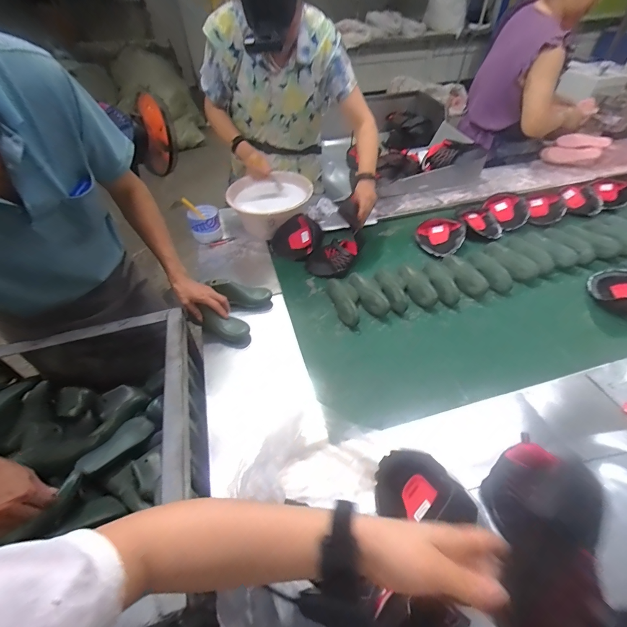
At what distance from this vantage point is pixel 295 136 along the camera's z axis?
1.197m

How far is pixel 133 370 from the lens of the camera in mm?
1034

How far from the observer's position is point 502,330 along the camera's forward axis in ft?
3.065

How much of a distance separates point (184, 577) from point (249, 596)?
0.188 meters

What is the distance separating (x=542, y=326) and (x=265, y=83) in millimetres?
1103

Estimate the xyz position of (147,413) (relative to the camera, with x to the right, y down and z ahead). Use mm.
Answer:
(-426, 256, 851)

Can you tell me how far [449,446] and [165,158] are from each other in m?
1.633

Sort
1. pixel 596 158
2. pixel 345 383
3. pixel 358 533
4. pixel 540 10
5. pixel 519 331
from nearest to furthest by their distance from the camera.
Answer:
pixel 358 533
pixel 345 383
pixel 519 331
pixel 540 10
pixel 596 158

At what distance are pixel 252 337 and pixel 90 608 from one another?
2.241ft

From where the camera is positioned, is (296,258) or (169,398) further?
(296,258)

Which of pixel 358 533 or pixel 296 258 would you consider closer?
pixel 358 533

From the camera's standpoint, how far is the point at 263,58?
0.970 metres

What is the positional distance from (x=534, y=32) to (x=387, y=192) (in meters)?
0.871

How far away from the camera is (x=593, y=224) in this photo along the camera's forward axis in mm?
1201

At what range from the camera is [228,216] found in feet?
4.462

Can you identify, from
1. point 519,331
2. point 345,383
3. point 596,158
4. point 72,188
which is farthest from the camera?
point 596,158

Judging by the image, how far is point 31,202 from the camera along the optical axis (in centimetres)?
61.2

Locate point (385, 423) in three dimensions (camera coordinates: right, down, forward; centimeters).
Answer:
(16.7, 25.4, 76.7)

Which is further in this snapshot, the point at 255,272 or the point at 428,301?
the point at 255,272

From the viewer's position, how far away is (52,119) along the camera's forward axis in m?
0.544

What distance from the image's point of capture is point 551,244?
1.096 metres

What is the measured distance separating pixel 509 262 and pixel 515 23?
44.73 inches

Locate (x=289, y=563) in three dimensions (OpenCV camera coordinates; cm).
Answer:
(-2.1, 22.2, 29.4)
